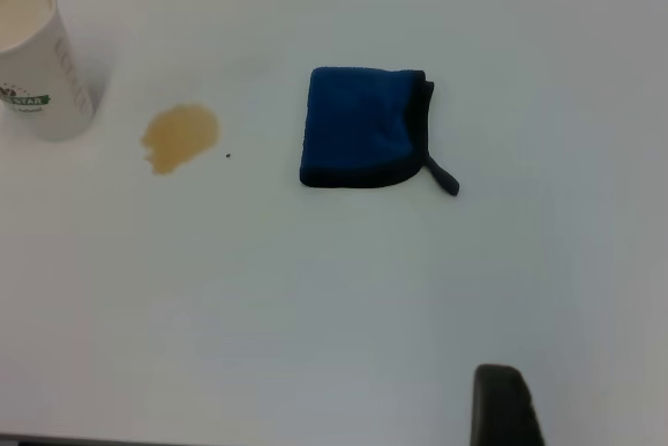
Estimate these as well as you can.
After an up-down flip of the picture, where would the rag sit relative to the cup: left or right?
right

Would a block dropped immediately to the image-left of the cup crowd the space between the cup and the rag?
no

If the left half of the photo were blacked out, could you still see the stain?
no

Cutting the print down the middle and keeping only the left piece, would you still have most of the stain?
yes

